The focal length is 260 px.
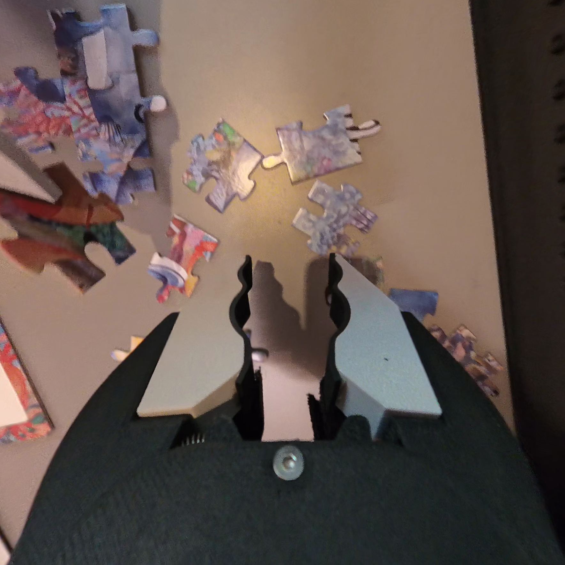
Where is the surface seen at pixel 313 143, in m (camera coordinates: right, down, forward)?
(0.020, -0.088, 0.162)

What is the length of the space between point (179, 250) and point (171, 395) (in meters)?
0.133

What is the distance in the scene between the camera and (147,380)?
0.230 feet

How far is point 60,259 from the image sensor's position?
0.352ft

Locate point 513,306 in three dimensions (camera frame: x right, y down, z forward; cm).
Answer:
(15.6, 1.6, 16.8)

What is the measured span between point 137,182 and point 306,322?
0.484 ft

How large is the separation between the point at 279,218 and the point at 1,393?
0.259 metres

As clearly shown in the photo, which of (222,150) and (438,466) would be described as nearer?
(438,466)

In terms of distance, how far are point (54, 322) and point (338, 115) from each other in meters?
0.246

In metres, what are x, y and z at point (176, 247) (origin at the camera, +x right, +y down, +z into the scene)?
(-0.073, -0.024, 0.181)

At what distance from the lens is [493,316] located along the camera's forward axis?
0.177 meters

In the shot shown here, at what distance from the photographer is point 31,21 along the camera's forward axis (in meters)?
0.158

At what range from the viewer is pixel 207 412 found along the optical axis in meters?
0.064

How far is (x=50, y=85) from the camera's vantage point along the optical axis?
16.5 cm

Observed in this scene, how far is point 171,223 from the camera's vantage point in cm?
17.7

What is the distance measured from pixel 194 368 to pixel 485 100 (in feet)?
0.689

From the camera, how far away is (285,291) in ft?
0.598

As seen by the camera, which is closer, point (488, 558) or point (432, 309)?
point (488, 558)

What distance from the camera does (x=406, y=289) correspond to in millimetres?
177

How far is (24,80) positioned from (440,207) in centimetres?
27.2
